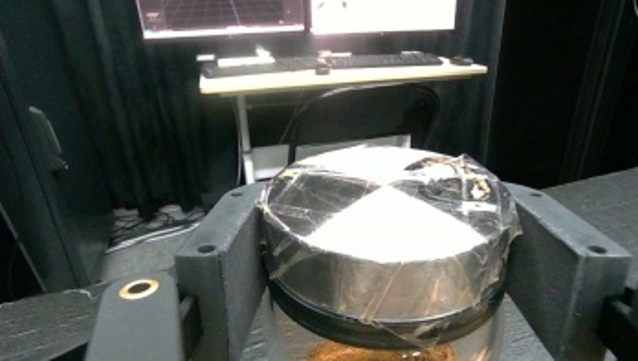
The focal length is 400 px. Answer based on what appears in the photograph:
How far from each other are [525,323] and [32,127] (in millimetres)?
1395

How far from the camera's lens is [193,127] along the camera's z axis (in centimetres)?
195.5

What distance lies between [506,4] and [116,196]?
184.7 cm

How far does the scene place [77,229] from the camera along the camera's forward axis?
56.66 inches

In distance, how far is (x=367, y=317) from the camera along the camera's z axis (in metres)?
0.069

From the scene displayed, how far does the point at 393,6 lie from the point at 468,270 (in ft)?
6.014

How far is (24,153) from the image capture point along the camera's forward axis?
3.882ft

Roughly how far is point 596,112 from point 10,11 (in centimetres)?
176.6

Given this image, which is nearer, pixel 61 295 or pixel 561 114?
pixel 61 295

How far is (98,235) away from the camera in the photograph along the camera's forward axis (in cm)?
167.6

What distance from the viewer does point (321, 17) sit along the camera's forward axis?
170.4 cm

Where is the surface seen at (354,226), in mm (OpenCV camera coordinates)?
(7, 9, 75)

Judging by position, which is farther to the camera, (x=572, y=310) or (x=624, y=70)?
(x=624, y=70)

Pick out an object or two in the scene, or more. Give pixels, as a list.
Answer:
- glass jar [384,272]

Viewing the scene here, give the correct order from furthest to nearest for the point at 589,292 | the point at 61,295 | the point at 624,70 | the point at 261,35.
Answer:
the point at 261,35, the point at 624,70, the point at 61,295, the point at 589,292

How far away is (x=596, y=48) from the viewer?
1140 millimetres

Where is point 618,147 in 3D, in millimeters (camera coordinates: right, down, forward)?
(931, -103, 1179)

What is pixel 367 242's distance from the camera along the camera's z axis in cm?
7.0
